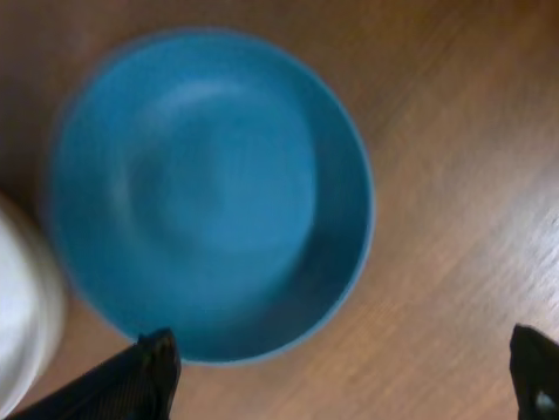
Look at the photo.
The large bowl near (210, 215) sits 27.1 cm from the camera.
To fit around the large bowl near (210, 215), the fingers should spread 19.9 cm.
